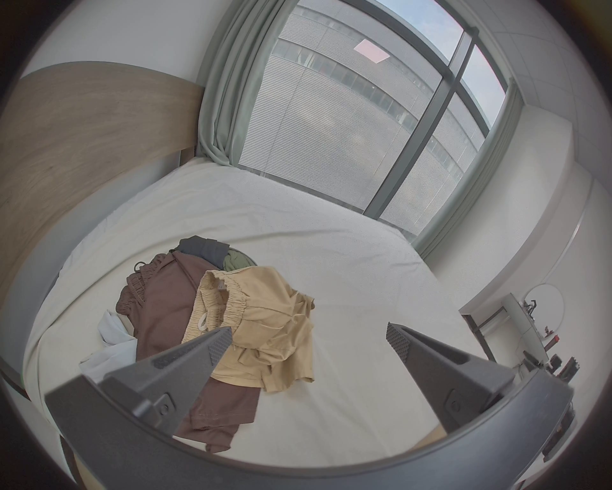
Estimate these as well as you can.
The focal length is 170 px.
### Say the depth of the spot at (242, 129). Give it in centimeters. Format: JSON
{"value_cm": 91.5}

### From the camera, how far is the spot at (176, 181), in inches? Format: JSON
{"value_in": 24.7}

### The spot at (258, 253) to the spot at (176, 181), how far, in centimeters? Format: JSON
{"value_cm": 56.6}

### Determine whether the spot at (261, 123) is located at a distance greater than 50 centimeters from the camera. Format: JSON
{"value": true}

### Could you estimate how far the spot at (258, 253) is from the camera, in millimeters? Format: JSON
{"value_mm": 543}

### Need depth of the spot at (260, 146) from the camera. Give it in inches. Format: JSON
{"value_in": 43.4}

